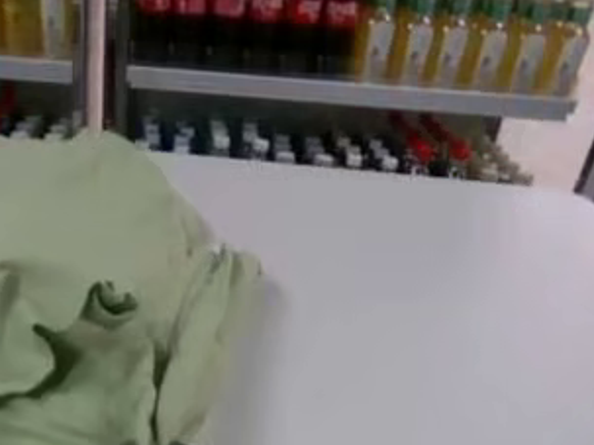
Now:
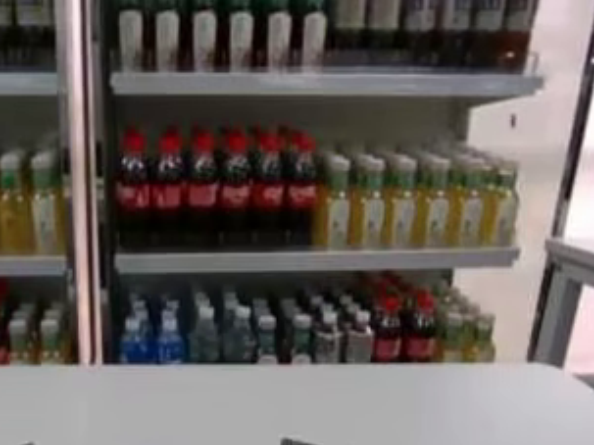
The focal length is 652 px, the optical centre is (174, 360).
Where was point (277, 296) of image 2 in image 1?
[301, 134]
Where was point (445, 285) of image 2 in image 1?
[488, 140]
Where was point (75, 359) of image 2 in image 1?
hidden
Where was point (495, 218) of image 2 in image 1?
[556, 61]
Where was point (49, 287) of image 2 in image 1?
[57, 102]
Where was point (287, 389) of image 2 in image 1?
[268, 183]
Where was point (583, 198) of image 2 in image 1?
out of view
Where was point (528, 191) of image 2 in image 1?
out of view
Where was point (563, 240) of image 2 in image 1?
out of view
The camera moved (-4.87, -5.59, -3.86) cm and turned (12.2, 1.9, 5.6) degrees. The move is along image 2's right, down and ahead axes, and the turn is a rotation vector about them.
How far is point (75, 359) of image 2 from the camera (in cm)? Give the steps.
Match in image 1: hidden, so can't triangulate
Depth ≈ 140.2 cm
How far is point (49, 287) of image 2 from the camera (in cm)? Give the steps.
Match in image 1: (57, 102)
Lens distortion: small
Corrected for the turn = (57, 102) rotated by (-12.2, -1.9, -5.6) degrees = (25, 264)
Disparity in x = 25 - 49 = -24 px
Pixels from centre = 25 - 174 = -149 px
Depth = (focal length · move right - pixels from centre · move ahead) / disparity = (652 · (-4.87) - (-149) · (-3.86)) / (-24) = (-3175.24 - 575.14) / (-24) = -3750.38 / (-24) = 156.3 cm
